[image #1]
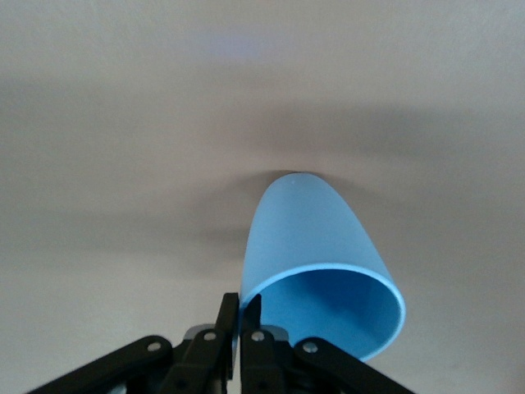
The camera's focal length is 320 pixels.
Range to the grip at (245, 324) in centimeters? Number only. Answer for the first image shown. 12.9
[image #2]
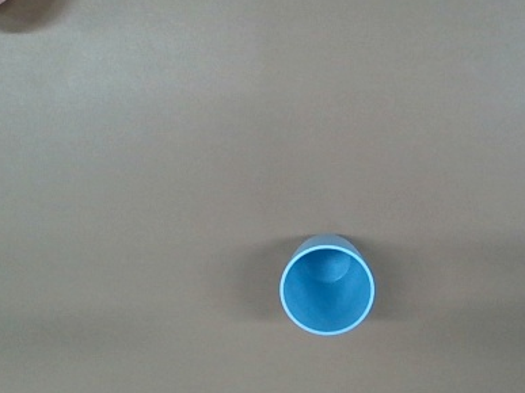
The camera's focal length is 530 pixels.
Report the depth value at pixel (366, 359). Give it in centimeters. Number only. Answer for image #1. 14.4
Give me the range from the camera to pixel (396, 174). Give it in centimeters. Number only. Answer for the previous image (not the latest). 22.9
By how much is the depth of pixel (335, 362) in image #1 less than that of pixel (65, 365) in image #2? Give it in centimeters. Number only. 47.8
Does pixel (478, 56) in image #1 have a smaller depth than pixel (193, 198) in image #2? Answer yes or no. Yes
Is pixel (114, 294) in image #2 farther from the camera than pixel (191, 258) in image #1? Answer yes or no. Yes
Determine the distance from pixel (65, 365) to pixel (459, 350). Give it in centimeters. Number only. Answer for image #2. 42.2
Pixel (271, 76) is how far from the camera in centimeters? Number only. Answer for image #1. 19.8
